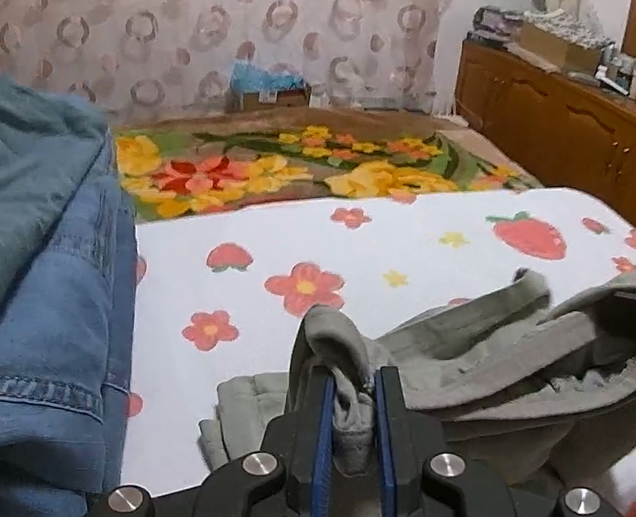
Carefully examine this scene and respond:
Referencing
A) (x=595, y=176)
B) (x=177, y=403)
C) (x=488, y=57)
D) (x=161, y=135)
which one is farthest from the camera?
(x=488, y=57)

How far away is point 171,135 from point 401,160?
62.1cm

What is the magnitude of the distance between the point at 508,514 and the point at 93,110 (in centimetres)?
30.1

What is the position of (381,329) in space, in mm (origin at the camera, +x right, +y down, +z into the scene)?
(38, 43, 263)

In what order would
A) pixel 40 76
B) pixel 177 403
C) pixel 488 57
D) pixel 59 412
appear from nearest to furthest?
pixel 59 412 < pixel 177 403 < pixel 40 76 < pixel 488 57

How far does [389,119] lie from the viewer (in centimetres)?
137.0

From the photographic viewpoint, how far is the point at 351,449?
10.5 cm

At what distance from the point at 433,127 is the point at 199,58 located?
40.77 inches

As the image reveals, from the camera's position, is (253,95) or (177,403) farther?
(253,95)

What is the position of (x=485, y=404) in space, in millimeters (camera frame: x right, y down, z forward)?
(55, 48, 132)

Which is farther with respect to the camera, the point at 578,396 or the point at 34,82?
the point at 34,82

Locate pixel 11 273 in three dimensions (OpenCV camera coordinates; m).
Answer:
(-0.123, 0.005, 0.144)

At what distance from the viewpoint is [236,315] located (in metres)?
0.27

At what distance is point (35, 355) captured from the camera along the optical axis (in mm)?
133

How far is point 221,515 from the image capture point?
0.203 ft

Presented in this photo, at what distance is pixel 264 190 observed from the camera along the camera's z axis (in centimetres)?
91.8

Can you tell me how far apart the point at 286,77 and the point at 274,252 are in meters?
1.65

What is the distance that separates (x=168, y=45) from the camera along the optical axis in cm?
162.5

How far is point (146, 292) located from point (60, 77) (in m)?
1.83

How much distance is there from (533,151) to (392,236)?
1570mm

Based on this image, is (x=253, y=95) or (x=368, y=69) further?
(x=368, y=69)

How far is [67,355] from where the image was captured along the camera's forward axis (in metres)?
0.15

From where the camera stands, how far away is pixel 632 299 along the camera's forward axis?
0.14 meters
